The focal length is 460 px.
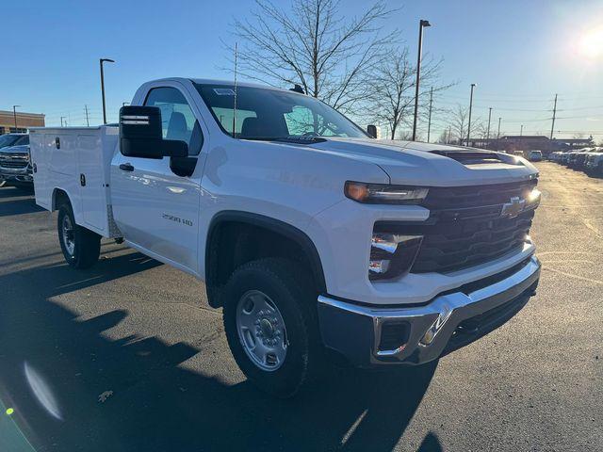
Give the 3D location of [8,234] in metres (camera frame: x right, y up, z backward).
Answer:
(-5.23, -0.14, -8.27)

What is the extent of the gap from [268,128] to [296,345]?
179cm

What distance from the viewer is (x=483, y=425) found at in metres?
2.82

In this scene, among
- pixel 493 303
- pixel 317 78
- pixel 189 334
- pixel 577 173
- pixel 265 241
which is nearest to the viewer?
pixel 493 303

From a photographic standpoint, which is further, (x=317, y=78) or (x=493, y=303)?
(x=317, y=78)

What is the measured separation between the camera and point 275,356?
9.80 ft

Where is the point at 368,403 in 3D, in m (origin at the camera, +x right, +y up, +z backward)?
(0.45, -1.18, -3.06)

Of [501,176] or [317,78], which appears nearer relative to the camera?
[501,176]

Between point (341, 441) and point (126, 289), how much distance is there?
3.41 metres

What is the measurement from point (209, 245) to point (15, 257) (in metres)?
4.74

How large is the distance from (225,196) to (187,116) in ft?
3.40

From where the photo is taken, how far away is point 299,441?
2654mm

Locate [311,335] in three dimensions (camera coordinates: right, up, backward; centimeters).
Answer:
(6, -63, -267)

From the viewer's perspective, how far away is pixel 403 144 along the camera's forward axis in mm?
3211

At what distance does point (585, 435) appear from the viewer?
272 cm

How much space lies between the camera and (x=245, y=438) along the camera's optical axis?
2.67 m

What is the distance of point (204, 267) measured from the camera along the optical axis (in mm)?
3393

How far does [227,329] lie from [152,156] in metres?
1.30

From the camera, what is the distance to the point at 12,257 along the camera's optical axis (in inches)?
259

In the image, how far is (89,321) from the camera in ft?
14.1

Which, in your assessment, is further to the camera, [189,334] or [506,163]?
[189,334]

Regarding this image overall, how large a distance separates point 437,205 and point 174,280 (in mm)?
3960

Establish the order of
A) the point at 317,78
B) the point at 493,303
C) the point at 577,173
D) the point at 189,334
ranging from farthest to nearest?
the point at 577,173
the point at 317,78
the point at 189,334
the point at 493,303
